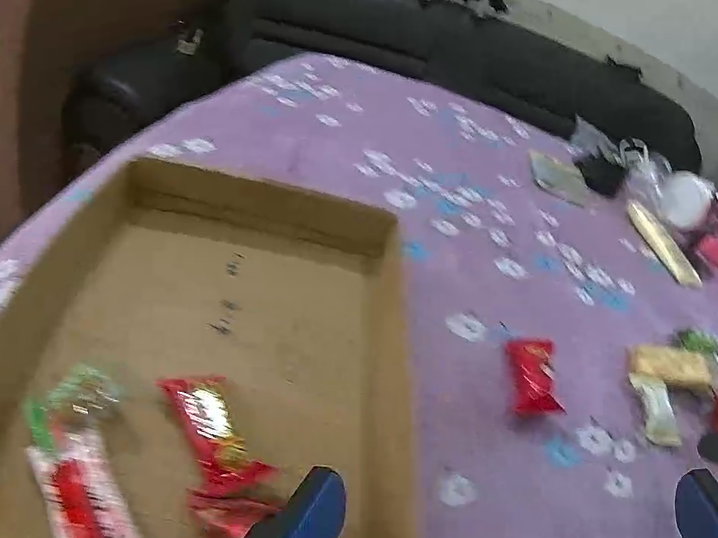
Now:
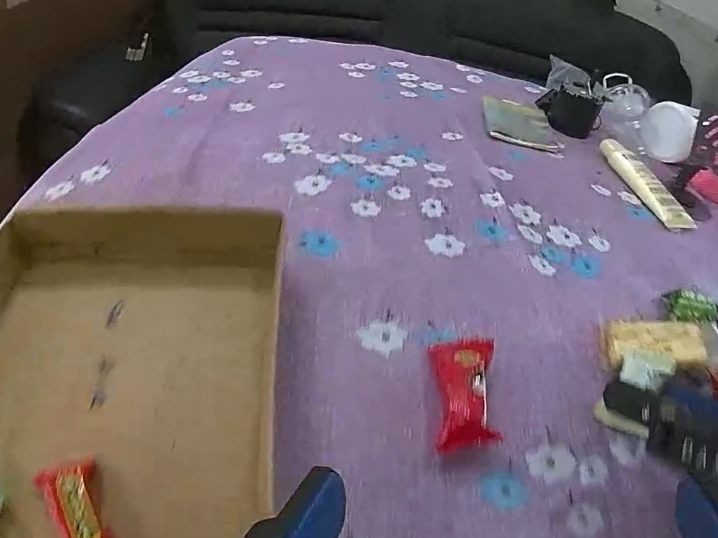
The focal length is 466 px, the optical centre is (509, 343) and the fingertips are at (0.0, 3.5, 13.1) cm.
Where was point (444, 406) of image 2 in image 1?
[518, 384]
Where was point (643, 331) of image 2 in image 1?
[662, 353]
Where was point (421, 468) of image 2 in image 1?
[500, 427]
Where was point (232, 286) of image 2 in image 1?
[342, 265]
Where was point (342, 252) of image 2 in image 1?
[430, 258]
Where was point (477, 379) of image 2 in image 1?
[547, 367]
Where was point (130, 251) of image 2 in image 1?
[245, 218]
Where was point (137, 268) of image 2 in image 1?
[250, 233]
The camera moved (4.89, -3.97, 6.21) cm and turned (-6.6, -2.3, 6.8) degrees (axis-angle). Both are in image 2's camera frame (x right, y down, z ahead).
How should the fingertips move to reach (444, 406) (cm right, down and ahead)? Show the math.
In image 1: (518, 384)
Lens distortion: small
Corrected for the turn = (518, 384) rotated by (6.6, 2.3, -6.8) degrees = (538, 328)
Parallax in x = 538 - 444 = 94 px
Pixels from centre = 538 - 509 = 29 px
Depth = (focal length × move right - pixels from centre × move ahead) / parallax = (466 × 4.89 - 29 × 6.21) / 94 = (2278.74 - 180.09) / 94 = 2098.65 / 94 = 22.3 cm
Right of the camera = (x - centre x) × depth / focal length = (444 - 509) × 22.3 / 466 = -3.1 cm
Down from the camera = (y - centre y) × depth / focal length = (406 - 343) × 22.3 / 466 = 3.0 cm
Offset = (right, down, depth) - fingertips = (-3.1, 3.0, 22.3) - (0.0, 3.5, 13.1) = (-3.1, -0.5, 9.2) cm
Between the fingers? no
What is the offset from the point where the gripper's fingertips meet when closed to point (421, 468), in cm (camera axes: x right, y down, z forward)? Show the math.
In image 1: (500, 427)
Lens distortion: small
Corrected for the turn = (500, 427) rotated by (6.6, 2.3, -6.8) degrees = (525, 372)
Parallax in x = 525 - 421 = 104 px
Pixels from centre = 525 - 509 = 16 px
Depth = (focal length × move right - pixels from centre × move ahead) / parallax = (466 × 4.89 - 16 × 6.21) / 104 = (2278.74 - 99.36) / 104 = 2179.38 / 104 = 21.0 cm
Right of the camera ≈ -4.1 cm
Down from the camera ≈ 5.9 cm
Offset = (right, down, depth) - fingertips = (-4.1, 5.9, 21.0) - (0.0, 3.5, 13.1) = (-4.1, 2.4, 7.9) cm
Between the fingers? no
